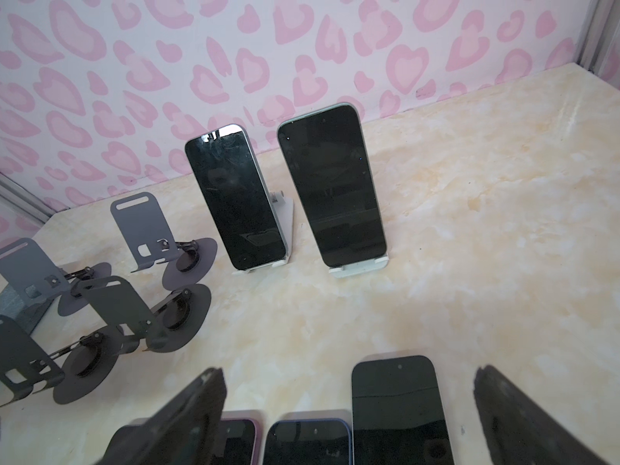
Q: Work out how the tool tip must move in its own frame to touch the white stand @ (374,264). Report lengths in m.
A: right 0.028, down 0.066, forward 0.177
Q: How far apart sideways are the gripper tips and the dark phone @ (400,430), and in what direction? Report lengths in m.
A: right 0.039
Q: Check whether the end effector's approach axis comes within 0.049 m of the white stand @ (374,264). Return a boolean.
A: false
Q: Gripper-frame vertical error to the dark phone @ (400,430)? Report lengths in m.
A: down 0.119
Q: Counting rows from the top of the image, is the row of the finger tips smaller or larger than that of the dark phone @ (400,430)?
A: smaller
